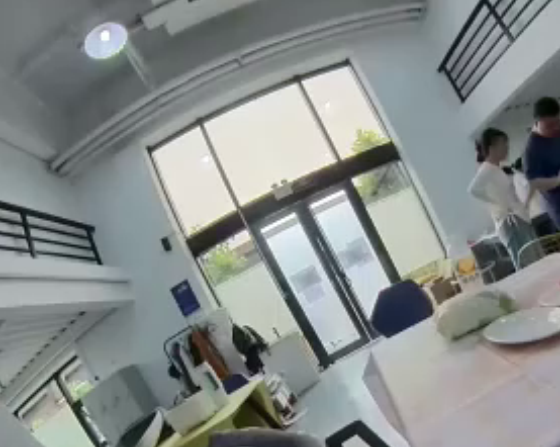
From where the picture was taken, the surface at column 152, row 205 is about 4.8 m away.
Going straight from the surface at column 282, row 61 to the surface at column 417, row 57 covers 2.1 m.
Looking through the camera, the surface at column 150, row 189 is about 4.9 m away.
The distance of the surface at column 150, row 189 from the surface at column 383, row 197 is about 3.3 m.
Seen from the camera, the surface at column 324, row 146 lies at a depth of 4.8 m.
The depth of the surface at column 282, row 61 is 4.7 m.
